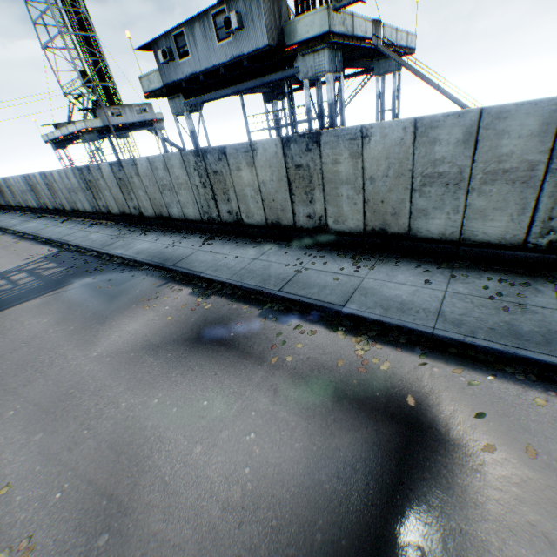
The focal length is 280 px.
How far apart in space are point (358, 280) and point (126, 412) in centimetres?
581

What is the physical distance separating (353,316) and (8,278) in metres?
15.2

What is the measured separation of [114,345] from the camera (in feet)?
22.7

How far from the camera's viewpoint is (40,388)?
6.06 m

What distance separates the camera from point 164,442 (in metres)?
4.49

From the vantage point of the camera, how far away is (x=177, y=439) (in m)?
4.51

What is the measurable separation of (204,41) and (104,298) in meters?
11.4

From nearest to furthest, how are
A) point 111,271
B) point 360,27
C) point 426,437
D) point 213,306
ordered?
point 426,437 < point 213,306 < point 111,271 < point 360,27

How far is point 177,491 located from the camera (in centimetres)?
385

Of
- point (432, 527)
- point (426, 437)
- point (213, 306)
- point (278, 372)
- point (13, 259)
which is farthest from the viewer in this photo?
point (13, 259)

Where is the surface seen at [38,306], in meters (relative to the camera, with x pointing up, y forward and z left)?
(-0.97, 9.54, 8.21)

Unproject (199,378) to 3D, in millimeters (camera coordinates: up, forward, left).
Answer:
(-1983, 5543, 1568)

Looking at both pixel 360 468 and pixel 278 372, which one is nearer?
pixel 360 468

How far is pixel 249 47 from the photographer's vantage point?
11008mm

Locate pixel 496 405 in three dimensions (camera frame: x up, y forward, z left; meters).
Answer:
(-1.87, 4.11, -3.22)

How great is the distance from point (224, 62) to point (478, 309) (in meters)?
13.3

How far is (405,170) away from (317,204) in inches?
106

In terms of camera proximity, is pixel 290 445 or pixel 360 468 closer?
pixel 360 468

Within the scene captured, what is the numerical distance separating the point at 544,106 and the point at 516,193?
5.18 ft

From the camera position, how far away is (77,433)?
193 inches

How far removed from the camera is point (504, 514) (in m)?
3.08

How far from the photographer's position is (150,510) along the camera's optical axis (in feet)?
12.1

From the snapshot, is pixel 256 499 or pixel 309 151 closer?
pixel 256 499
